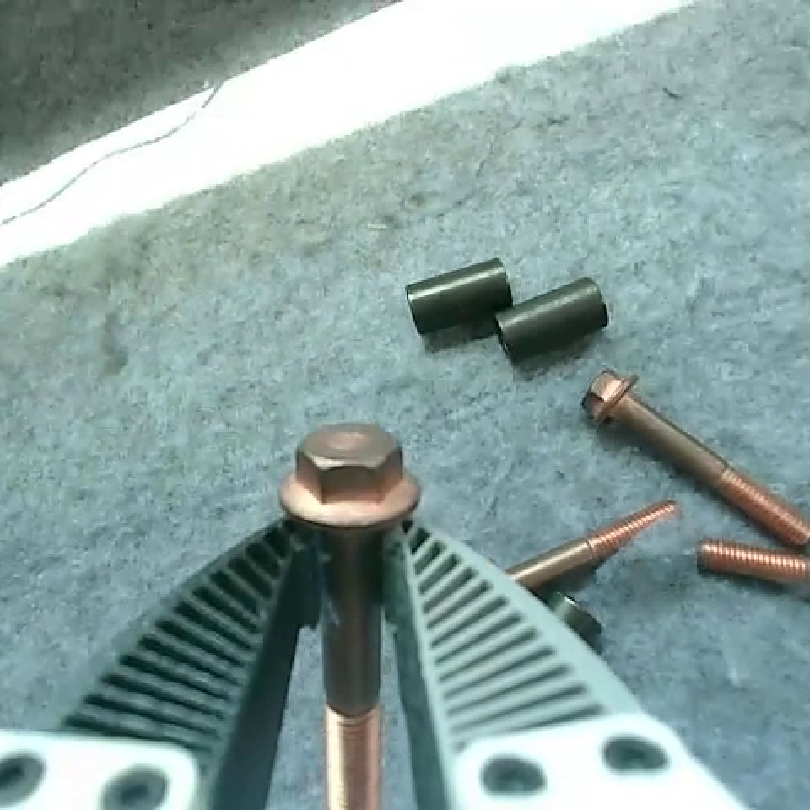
1. Measure the width of the dark cylinder at (567,313) from the image. A rough figure will do.
Roughly 2 cm
2. How long would the dark cylinder at (567,313) be if I held it up to a ruler? A rough figure will do.
Roughly 3 cm
